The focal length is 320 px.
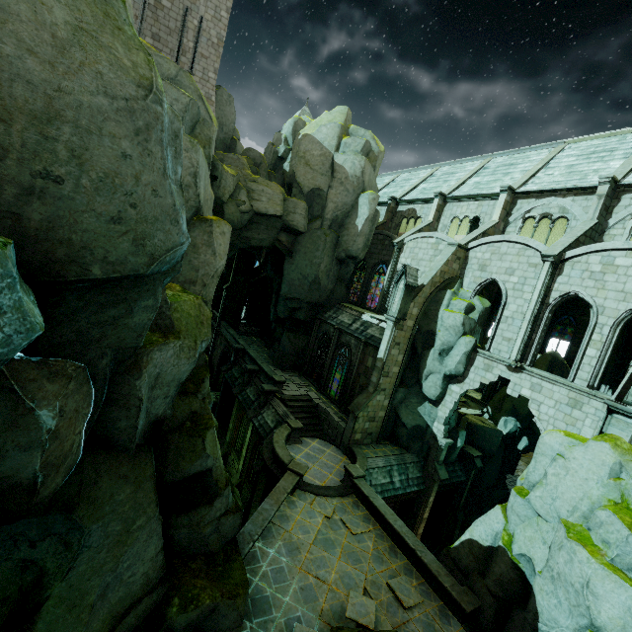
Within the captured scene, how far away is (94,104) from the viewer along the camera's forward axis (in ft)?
14.2

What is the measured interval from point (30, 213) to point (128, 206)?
4.16 ft

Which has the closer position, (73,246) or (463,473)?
(73,246)

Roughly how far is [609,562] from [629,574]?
451 millimetres

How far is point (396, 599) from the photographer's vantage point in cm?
1205

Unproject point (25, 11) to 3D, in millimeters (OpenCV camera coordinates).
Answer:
(-3467, -3632, 3768)

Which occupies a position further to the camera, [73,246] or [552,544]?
[552,544]

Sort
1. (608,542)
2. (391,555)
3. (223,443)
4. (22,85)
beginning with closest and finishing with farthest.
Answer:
(22,85) → (608,542) → (391,555) → (223,443)

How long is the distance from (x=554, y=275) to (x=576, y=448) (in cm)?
1003

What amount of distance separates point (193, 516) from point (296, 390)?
15.8 meters

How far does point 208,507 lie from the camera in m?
10.4

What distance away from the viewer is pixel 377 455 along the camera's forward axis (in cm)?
2080

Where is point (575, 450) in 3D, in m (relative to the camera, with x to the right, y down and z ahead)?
(9.18, 4.78, 11.20)

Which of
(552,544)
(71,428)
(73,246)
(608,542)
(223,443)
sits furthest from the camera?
(223,443)

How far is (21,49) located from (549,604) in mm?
17041

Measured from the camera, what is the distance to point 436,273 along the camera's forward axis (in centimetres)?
2106

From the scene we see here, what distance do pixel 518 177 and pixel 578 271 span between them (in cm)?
1210

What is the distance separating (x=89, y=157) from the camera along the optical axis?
14.9 feet

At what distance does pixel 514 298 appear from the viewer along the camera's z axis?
62.1 ft

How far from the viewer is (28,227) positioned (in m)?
4.42

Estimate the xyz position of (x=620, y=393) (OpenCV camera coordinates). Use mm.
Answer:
(10620, 2702, 11016)

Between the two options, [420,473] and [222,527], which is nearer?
[222,527]

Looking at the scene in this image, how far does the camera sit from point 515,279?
19.0 metres
